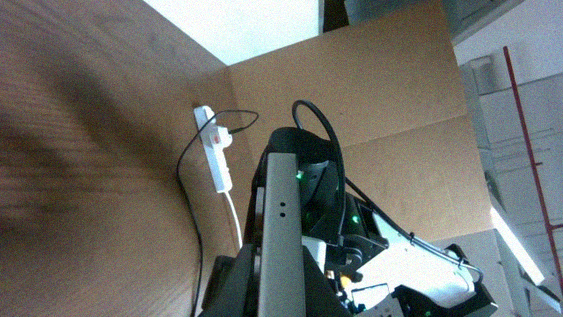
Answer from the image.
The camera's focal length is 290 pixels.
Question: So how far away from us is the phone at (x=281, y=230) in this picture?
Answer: 3.4 inches

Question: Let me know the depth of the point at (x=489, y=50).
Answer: 99.6 inches

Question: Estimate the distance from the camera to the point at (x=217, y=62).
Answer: 38.1 inches

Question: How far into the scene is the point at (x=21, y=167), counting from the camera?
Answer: 10.0 inches

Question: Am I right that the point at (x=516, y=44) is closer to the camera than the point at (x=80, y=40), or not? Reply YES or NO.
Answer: NO

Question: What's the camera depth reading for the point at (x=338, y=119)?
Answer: 39.9 inches

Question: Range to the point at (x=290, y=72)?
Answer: 40.4 inches

